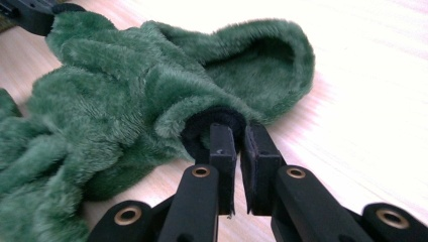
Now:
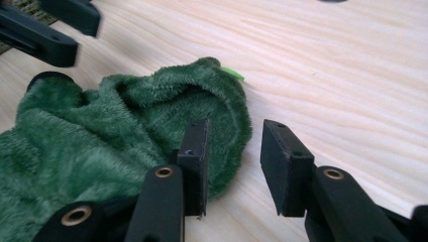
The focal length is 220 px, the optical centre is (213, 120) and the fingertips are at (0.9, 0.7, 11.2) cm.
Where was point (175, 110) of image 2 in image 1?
[221, 70]
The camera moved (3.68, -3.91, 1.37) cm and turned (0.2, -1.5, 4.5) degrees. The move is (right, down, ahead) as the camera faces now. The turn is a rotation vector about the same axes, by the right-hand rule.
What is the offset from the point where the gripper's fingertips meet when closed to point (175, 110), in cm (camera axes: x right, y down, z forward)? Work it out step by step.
Same point in image 1: (221, 70)
Lens distortion: small
With the camera's turn undone = (221, 70) rotated by (-0.2, 1.5, -4.5) degrees = (223, 70)
Disparity in x = 223 - 175 = 48 px
Pixels from centre = 223 - 213 = 10 px
Depth = (focal length · move right - pixels from centre · move ahead) / disparity = (220 · 3.68 - 10 · 1.37) / 48 = (809.6 - 13.7) / 48 = 795.9 / 48 = 16.6 cm
Right of the camera = (x - centre x) · depth / focal length = (175 - 213) · 16.6 / 220 = -2.9 cm
Down from the camera = (y - centre y) · depth / focal length = (110 - 120) · 16.6 / 220 = -0.8 cm
Offset = (right, down, depth) - fingertips = (-2.9, -0.8, 16.6) - (0.9, 0.7, 11.2) = (-3.8, -1.5, 5.4) cm
Would closing now pinch that exact spot? no
